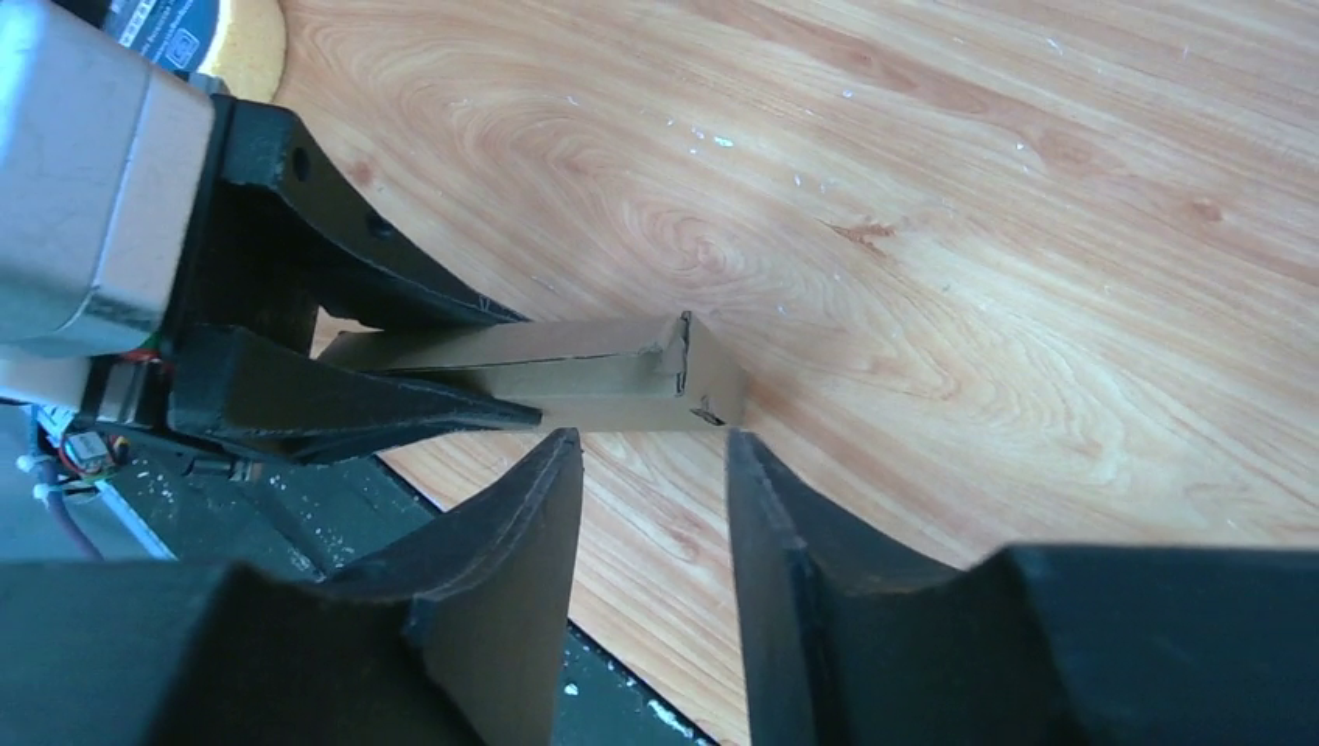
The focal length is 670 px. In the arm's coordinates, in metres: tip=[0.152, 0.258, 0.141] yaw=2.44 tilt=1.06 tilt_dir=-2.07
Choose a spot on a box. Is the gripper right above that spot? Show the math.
Box: pixel (619, 373)
Going straight down, the gripper lands at: (748, 457)
Gap right in the image: about -0.017 m
Gap up in the image: about 0.023 m
Image right, in the arm's axes = (cos(yaw), sin(yaw)) = (cos(2.44), sin(2.44)) = (-0.764, 0.645)
Image up, in the arm's axes = (-sin(yaw), cos(yaw)) = (-0.645, -0.764)
Move = gap right * image right + gap up * image up = -0.017 * (-0.764, 0.645) + 0.023 * (-0.645, -0.764) = (-0.002, -0.029) m
New position = tip + move = (0.152, 0.258) + (-0.002, -0.029) = (0.150, 0.229) m
Length of the move = sqrt((-0.002)^2 + (-0.029)^2) = 0.029 m
Lined up (within 0.02 m)? 0.029 >= 0.02, so no
